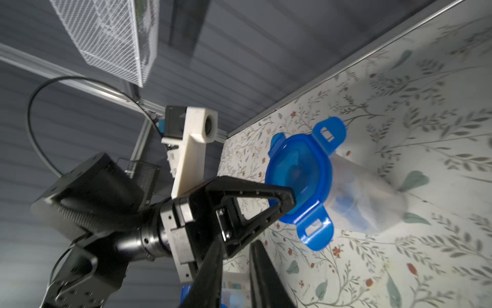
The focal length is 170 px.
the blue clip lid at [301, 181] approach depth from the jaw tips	71mm
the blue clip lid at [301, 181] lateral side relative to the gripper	right
